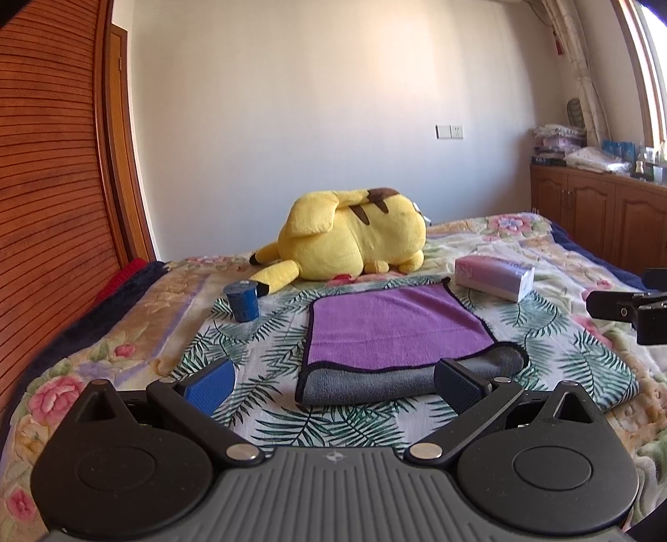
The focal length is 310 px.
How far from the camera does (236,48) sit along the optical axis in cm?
132.0

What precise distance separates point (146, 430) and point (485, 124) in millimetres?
2033

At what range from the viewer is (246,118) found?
59.25 inches

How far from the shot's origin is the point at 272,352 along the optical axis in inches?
18.38

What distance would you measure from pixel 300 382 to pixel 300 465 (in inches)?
11.72

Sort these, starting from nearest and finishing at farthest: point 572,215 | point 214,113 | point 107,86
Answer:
point 107,86 < point 572,215 < point 214,113

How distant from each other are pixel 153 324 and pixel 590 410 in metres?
0.699

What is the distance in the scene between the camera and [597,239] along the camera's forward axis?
1.144 meters

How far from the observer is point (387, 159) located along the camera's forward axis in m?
1.630

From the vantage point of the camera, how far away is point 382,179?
5.485ft

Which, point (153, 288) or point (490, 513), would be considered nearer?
point (490, 513)

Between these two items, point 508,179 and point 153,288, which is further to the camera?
point 508,179

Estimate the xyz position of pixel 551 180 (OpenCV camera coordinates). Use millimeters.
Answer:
(1269, -641, 1434)

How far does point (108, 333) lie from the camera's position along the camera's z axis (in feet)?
1.699

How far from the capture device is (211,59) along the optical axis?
4.374 feet

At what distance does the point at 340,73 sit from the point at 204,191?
104.4 centimetres

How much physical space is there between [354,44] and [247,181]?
1024 millimetres

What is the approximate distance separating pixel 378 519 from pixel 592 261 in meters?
0.991

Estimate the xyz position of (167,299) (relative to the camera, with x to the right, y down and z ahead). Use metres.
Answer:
(-0.418, 0.026, 0.687)

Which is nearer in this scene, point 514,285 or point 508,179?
point 514,285

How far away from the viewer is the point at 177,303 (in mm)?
675

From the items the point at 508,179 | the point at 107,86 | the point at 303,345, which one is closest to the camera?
the point at 303,345

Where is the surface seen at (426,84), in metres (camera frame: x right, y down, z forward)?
(0.514, -1.177, 1.451)
